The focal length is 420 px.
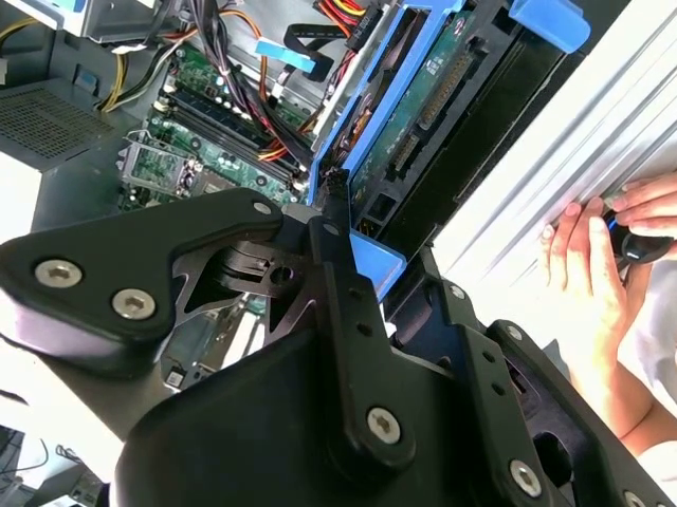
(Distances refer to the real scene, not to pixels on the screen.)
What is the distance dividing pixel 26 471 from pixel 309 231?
255.9 centimetres

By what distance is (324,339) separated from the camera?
0.080 metres

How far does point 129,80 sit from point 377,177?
370 millimetres

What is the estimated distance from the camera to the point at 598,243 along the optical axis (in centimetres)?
40.3

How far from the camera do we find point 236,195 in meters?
0.108

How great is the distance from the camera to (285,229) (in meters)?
0.116

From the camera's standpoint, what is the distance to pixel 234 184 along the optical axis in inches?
17.42

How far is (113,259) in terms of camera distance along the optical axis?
0.072 metres

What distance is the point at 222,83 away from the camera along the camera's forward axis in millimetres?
384

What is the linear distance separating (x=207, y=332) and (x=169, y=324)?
0.427 metres

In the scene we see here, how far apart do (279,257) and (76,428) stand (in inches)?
2.36

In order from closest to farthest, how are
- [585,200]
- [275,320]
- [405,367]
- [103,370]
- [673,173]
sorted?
[103,370], [405,367], [275,320], [673,173], [585,200]

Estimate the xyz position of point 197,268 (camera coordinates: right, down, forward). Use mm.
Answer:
(-32, 4, 95)

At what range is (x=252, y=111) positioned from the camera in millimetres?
352

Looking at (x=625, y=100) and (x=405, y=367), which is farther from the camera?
(x=625, y=100)

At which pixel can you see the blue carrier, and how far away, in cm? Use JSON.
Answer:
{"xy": [418, 117], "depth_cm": 12.3}

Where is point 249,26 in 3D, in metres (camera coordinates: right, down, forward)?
(-0.080, -0.205, 0.379)

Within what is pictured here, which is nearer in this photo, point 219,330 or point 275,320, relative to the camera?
point 275,320
